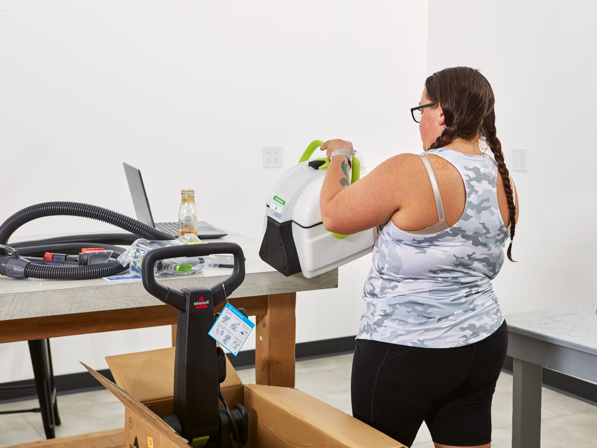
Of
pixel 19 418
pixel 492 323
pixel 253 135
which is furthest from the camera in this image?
pixel 253 135

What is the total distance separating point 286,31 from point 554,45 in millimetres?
1342

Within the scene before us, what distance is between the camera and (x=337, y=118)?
344 cm

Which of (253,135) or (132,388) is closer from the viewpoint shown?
(132,388)

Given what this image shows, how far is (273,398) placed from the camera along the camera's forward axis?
4.33ft

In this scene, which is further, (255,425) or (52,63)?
(52,63)

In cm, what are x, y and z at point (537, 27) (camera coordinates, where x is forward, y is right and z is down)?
(294, 115, -95)

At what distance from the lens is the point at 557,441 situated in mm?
2417

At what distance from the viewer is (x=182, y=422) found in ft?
3.95

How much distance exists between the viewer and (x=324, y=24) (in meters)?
3.36

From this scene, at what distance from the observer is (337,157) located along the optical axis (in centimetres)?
141

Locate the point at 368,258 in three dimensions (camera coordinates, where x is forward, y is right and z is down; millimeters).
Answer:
(3617, 411, 204)

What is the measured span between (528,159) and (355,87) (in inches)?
40.6

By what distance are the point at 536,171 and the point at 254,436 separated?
2158 millimetres

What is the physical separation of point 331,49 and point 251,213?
3.31 ft

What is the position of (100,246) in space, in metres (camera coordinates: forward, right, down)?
(1.65, -0.53, 0.06)

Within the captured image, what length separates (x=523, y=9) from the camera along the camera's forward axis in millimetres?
3017

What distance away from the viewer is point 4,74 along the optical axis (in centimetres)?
277

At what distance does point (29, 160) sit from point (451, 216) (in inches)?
88.5

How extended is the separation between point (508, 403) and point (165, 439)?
2.20m

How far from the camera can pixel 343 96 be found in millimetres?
3442

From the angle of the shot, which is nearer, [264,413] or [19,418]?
[264,413]

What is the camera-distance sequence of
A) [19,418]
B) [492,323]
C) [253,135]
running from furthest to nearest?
[253,135] → [19,418] → [492,323]
